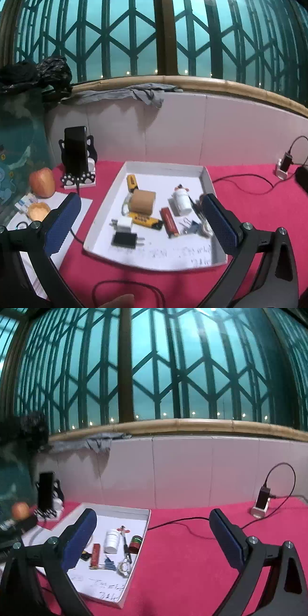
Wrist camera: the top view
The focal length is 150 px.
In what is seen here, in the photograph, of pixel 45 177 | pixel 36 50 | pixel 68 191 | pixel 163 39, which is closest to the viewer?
pixel 45 177

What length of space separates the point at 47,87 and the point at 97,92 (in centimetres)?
20.6

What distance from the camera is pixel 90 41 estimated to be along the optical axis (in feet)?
1.642

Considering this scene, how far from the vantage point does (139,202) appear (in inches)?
11.84

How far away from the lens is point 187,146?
1.609 feet

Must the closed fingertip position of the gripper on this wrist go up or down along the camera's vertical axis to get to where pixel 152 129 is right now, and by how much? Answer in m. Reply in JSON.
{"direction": "up", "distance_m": 0.115}

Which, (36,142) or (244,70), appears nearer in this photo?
(36,142)

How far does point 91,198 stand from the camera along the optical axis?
0.354 meters

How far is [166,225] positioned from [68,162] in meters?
0.320

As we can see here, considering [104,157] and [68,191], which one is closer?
[68,191]

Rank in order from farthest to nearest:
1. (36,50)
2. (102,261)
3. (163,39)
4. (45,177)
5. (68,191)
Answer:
(36,50) > (163,39) > (68,191) > (45,177) > (102,261)

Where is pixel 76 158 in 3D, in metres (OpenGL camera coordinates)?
(-0.227, -0.013, -0.386)

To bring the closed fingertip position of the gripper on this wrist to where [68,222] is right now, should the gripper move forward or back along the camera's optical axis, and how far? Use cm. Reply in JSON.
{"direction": "back", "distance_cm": 5.2}

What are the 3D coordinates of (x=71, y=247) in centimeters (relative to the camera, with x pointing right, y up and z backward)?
(-16.4, -19.2, -21.6)

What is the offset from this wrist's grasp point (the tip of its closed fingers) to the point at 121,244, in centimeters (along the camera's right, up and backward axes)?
(-4.5, -13.1, -9.8)

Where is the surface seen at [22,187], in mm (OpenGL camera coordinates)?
(-384, -99, -292)

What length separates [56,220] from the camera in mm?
65

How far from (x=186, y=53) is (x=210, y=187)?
0.577 m

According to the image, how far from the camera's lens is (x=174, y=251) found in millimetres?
234

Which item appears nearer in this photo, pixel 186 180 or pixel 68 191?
pixel 68 191

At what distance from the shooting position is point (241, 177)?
445 mm

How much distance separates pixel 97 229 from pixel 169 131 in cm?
35.3

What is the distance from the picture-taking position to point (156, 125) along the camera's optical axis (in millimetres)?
460

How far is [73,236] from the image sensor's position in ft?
0.794

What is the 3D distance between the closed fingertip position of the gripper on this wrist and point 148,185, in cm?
28.8

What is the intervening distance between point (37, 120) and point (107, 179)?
1.045ft

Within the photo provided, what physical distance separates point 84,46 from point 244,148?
2.745ft
